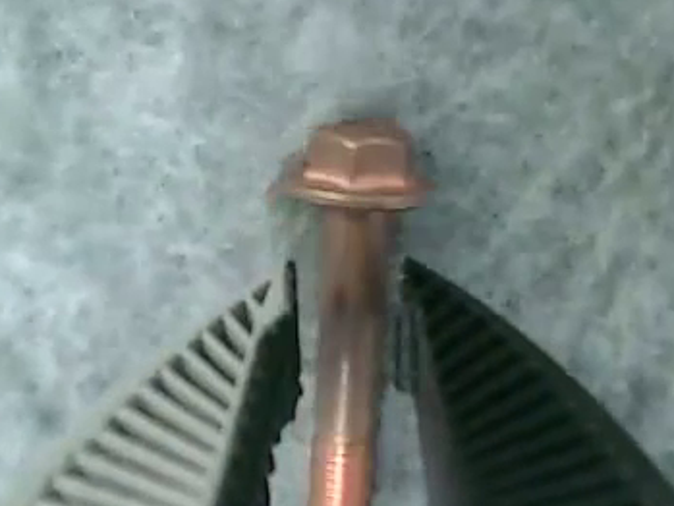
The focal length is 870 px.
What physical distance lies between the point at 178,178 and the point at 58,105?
0.064ft

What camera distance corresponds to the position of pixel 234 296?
13.3 centimetres

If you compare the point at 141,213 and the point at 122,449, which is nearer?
the point at 122,449

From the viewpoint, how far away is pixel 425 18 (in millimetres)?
124

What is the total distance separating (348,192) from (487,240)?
2.9 cm

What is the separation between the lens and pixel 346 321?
0.120m

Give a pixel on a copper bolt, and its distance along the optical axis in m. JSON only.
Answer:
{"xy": [350, 367], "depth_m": 0.123}

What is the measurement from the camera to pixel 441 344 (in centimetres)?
11.0

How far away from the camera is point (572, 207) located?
0.130 m

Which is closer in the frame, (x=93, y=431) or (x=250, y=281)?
(x=93, y=431)

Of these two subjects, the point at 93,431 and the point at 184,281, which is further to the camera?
the point at 184,281

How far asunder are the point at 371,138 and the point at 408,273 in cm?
2.1

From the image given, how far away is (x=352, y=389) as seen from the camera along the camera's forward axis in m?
0.124

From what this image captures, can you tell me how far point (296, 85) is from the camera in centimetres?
12.5

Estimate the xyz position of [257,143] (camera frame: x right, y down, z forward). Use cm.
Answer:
(-1.2, -1.6, 12.7)

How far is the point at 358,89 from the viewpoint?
4.96 inches

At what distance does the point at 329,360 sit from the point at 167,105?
43 mm

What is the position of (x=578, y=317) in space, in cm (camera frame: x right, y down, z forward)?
(3.7, 1.0, 13.1)
